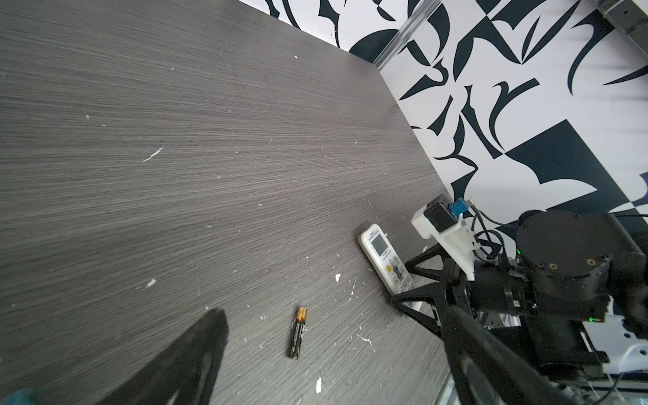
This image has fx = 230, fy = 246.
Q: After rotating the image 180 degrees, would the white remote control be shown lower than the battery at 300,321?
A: yes
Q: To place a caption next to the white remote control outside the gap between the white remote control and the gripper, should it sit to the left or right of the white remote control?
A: right
